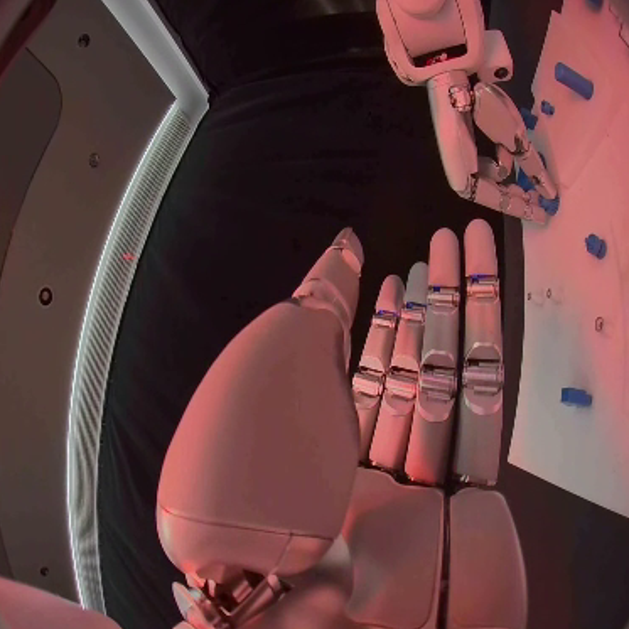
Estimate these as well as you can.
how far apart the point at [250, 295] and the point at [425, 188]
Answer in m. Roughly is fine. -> 0.66 m
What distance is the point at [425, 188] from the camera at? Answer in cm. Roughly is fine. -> 67 cm
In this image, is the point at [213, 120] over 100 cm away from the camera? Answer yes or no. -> yes
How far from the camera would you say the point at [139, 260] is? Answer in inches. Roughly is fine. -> 47 in
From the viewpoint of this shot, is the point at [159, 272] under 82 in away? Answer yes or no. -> yes
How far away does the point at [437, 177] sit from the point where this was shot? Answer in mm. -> 659 mm
